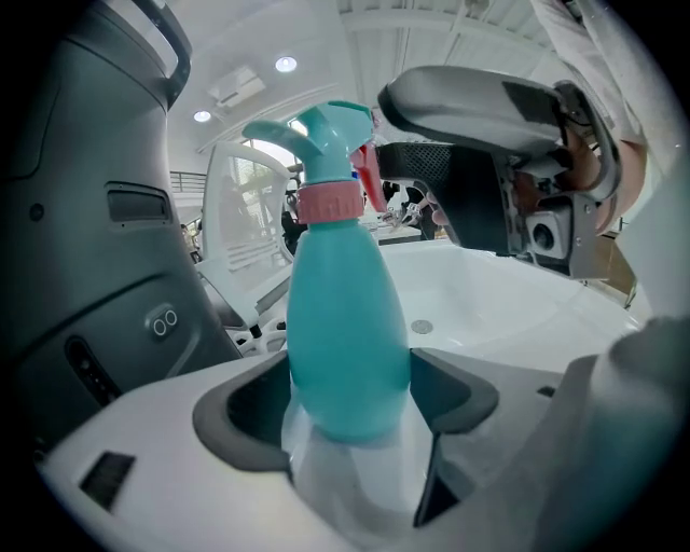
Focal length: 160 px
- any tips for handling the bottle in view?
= Keep it upright and grip the body gently, staying clear of the trigger.
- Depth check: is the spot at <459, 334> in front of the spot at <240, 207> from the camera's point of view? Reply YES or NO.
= YES
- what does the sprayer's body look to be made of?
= Smooth plastic
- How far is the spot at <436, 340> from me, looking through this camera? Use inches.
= 14.3
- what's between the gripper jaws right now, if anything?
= A teal spray bottle
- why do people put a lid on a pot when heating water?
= The lid traps heat and steam, so the water boils sooner.
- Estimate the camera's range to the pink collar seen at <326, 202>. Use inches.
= 3.0
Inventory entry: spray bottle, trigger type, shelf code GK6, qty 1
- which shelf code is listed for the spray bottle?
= GK6
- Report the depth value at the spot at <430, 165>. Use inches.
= 3.5
